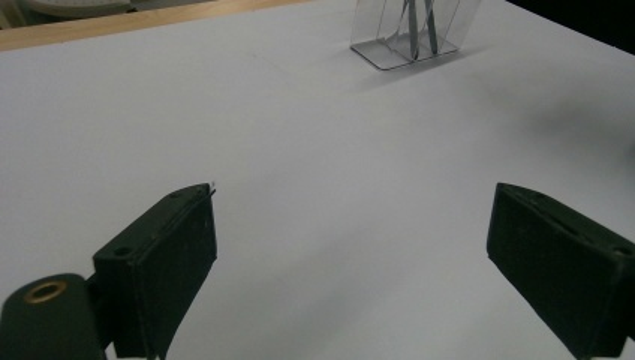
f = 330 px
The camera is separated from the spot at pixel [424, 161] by two hundred forty-seven millimetres.
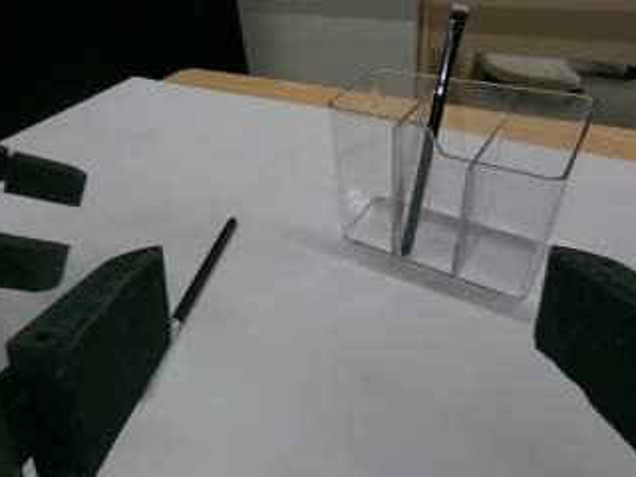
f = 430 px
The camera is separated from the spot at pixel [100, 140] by four hundred seventy-six millimetres.
